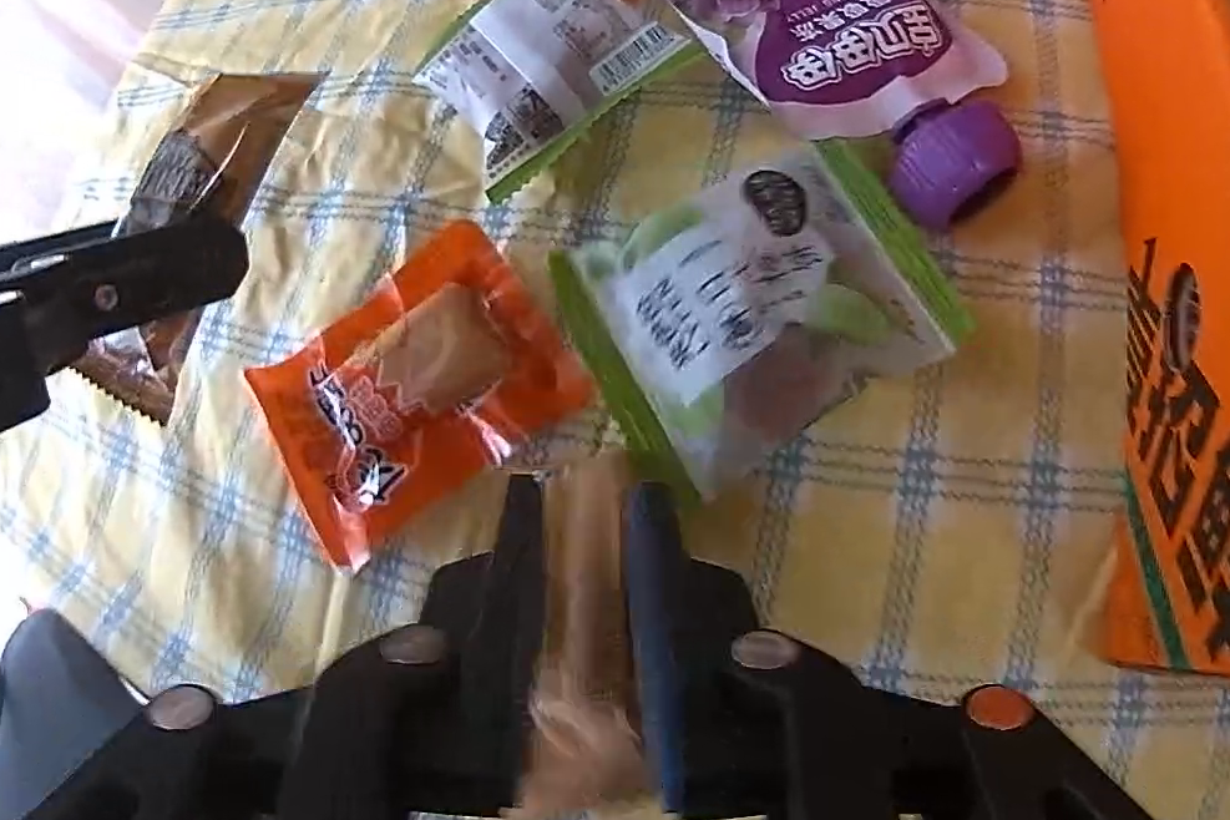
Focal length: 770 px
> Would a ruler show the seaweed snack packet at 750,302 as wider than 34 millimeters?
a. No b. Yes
b
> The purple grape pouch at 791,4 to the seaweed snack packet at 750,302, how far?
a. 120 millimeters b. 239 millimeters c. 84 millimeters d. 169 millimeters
c
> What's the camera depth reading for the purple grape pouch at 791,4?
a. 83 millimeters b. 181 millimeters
b
